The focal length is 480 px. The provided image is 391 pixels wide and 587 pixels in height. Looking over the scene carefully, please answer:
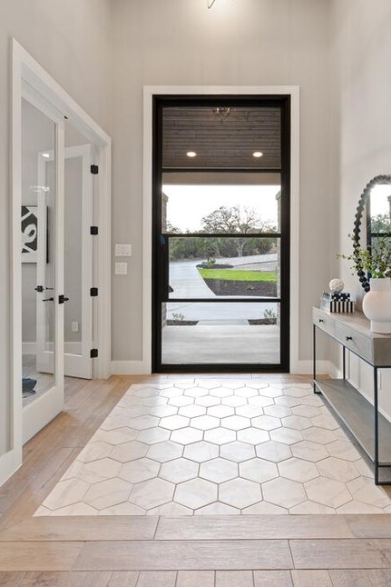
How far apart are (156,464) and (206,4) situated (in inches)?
156

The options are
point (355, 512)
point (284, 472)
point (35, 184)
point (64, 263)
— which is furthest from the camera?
point (64, 263)

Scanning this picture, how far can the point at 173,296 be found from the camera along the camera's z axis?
15.3 feet

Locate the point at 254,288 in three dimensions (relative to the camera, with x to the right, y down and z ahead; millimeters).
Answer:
(575, -57, 4602)

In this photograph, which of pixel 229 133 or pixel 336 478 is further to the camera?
pixel 229 133

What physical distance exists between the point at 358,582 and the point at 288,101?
386cm

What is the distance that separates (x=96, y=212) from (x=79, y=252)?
0.39m

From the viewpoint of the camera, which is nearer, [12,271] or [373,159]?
[12,271]

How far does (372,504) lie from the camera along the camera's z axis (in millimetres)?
2188

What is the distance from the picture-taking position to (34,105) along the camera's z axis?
292 cm

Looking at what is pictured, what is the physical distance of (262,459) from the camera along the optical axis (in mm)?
2662

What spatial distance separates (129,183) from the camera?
4459 mm

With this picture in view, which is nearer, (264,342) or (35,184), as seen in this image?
(35,184)

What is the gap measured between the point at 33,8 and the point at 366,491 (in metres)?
3.11

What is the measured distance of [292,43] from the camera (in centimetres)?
422

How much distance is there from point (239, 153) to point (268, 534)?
135 inches

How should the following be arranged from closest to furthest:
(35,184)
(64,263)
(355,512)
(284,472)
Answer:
1. (355,512)
2. (284,472)
3. (35,184)
4. (64,263)

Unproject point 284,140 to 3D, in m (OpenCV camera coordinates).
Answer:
(0.85, -1.47, 4.41)

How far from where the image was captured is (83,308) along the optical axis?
4298 mm

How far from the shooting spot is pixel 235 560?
183 centimetres

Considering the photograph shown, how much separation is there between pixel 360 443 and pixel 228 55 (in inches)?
138

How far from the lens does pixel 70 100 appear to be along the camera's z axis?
3229 mm

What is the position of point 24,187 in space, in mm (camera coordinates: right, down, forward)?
(-1039, -651, 2939)
